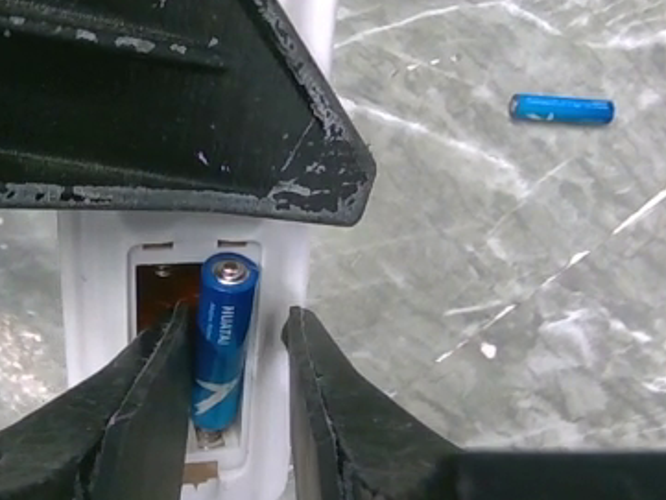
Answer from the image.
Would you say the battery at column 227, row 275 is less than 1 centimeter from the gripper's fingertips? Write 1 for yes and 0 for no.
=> 0
